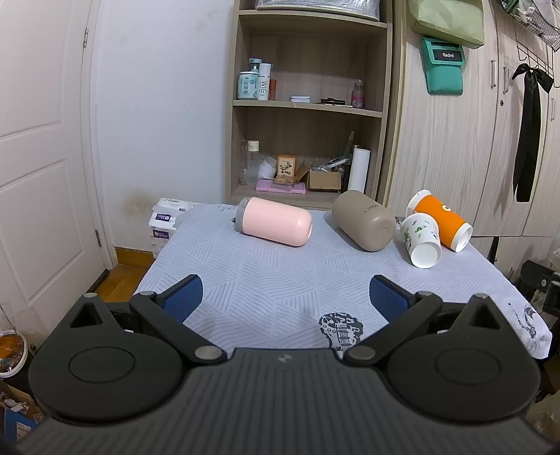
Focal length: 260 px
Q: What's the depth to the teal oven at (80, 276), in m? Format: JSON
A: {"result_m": null}
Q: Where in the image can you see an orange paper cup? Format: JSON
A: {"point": [441, 218]}
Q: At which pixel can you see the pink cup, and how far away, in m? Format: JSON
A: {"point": [275, 225], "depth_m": 0.401}
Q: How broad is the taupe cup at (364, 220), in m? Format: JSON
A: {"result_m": 0.073}
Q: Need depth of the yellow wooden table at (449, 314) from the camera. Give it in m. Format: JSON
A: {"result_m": null}
